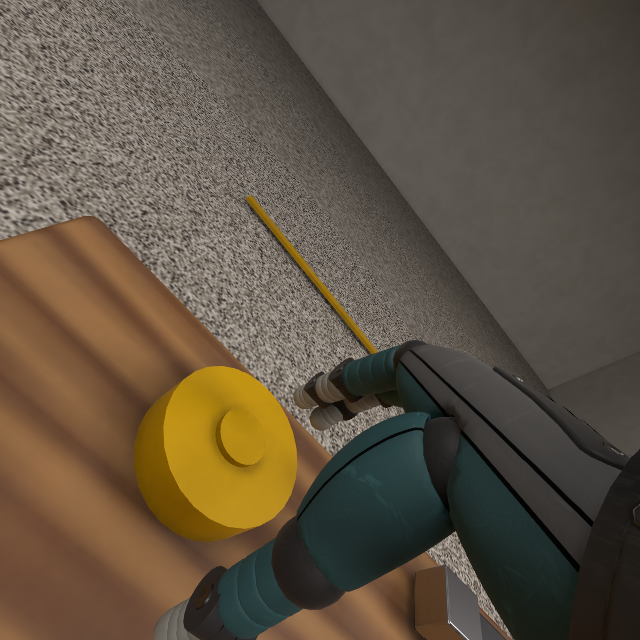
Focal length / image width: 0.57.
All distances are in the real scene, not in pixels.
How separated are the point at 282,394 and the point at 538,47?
23.022 feet

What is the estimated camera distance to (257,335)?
5.461ft

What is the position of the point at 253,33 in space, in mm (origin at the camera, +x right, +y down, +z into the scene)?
(-843, -3631, 4787)

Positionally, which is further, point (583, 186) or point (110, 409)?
point (583, 186)

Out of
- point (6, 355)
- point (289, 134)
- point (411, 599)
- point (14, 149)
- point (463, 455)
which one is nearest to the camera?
point (463, 455)

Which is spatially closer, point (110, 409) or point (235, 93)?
point (110, 409)

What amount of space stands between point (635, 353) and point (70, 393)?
9.74m

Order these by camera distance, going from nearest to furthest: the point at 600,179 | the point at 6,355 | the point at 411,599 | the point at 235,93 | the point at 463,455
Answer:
the point at 463,455 → the point at 6,355 → the point at 411,599 → the point at 235,93 → the point at 600,179

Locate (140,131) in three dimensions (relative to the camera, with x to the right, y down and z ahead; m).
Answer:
(-0.859, -0.902, 1.807)

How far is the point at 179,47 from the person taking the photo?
2.72 metres

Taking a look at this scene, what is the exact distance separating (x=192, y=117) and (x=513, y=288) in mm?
6967

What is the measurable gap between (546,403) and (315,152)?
171.07 inches

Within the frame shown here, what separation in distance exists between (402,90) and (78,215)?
6605mm

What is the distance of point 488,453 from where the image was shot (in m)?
0.06

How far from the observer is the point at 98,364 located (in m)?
0.18

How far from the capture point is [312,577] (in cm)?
7.7

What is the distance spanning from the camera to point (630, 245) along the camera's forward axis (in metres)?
6.67

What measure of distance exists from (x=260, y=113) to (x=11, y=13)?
6.533 feet

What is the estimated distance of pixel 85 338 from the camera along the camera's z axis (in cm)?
18.2

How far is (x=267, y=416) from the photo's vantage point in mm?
210

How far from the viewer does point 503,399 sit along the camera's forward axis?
73mm

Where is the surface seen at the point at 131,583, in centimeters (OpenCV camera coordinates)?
(-7.2, 10.1, 14.5)

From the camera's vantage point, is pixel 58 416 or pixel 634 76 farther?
pixel 634 76
